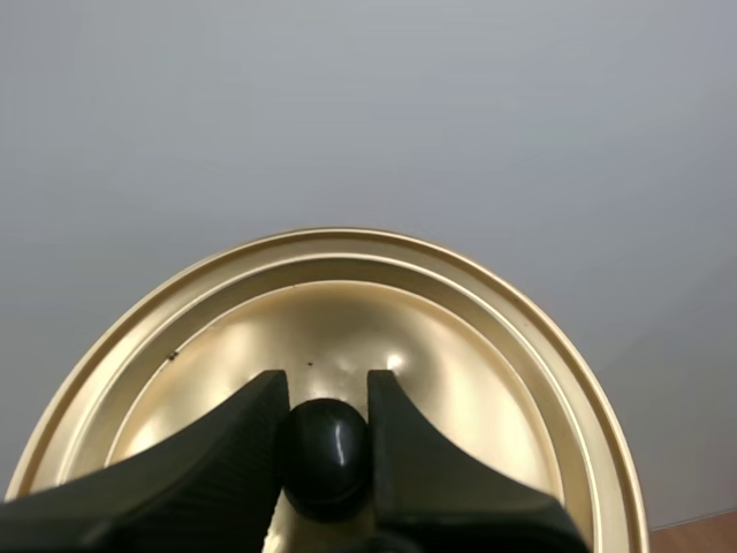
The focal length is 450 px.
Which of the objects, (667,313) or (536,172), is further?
(667,313)

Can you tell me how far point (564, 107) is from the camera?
37.4 cm

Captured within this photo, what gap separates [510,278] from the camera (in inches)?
16.83

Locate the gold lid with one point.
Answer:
[334,324]

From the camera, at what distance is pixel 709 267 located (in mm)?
478

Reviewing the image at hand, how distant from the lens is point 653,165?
41.2 centimetres

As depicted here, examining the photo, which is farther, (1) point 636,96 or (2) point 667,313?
(2) point 667,313

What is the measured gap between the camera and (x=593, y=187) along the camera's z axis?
408 mm

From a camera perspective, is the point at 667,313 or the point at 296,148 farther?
the point at 667,313

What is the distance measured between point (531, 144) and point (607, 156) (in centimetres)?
7.7

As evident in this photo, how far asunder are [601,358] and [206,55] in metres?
0.481

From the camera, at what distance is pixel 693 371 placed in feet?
1.754

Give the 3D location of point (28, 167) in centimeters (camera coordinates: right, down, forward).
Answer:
(-25.6, -7.9, 32.5)

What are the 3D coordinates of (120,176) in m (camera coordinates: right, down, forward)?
(-0.195, -0.075, 0.337)

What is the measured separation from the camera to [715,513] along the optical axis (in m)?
0.647

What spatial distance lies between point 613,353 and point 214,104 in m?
0.469

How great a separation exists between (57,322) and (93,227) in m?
0.095

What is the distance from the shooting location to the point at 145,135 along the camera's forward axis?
0.328 m
